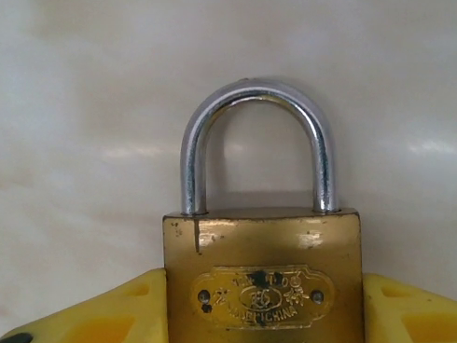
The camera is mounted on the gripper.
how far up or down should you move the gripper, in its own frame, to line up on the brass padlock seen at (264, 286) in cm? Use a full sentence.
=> For the arm to point straight at the brass padlock seen at (264, 286), its up/down shift in the gripper's own frame is 0.8 centimeters up.
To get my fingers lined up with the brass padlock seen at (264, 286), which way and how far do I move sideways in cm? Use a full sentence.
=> I need to move sideways to line up with the brass padlock seen at (264, 286), and the move is 0.1 centimeters right.
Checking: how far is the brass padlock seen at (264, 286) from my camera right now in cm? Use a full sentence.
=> From the lens, the brass padlock seen at (264, 286) is about 8.5 centimeters away.
